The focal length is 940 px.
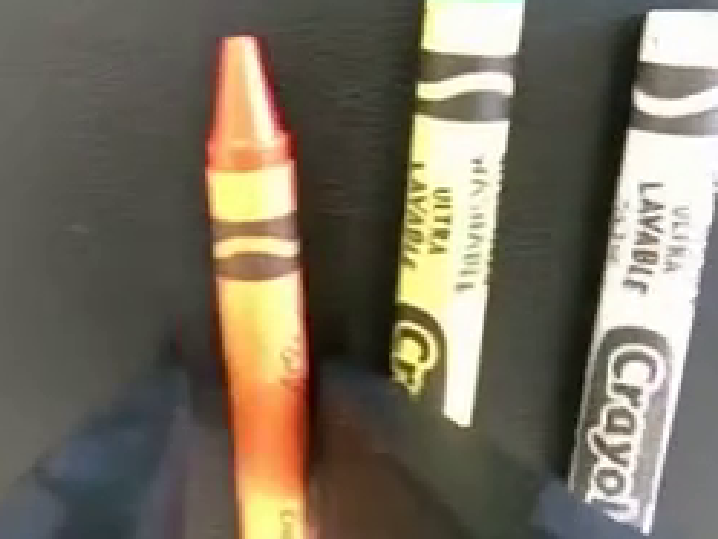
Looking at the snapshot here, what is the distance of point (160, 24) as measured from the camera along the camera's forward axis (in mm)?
100

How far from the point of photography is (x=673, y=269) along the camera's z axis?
106 millimetres

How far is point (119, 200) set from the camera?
0.351 ft

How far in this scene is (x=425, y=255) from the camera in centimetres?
10.0

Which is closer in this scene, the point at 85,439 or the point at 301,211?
the point at 85,439

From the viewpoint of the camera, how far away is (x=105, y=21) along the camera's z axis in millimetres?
100

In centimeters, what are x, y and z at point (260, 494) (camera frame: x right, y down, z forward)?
(-1.1, 2.5, 10.5)

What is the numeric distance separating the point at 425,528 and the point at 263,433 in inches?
1.25

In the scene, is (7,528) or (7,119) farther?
(7,119)

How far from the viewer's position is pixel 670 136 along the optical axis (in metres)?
0.101

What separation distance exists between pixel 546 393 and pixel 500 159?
0.108ft

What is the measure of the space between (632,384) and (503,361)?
0.014 metres

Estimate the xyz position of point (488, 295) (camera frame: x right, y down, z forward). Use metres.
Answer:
(0.014, 0.003, 0.114)

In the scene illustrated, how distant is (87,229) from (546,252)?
53 mm

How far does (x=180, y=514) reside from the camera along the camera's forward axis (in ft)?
0.301

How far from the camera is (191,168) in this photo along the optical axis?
106mm

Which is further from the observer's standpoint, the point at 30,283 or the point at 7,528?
the point at 30,283

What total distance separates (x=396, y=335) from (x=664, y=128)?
0.111ft

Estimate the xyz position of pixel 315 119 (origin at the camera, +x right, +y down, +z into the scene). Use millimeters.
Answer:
(-5, -17, 105)

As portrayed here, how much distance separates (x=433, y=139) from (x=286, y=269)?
2.0 centimetres

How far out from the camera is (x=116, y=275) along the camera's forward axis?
0.362 feet
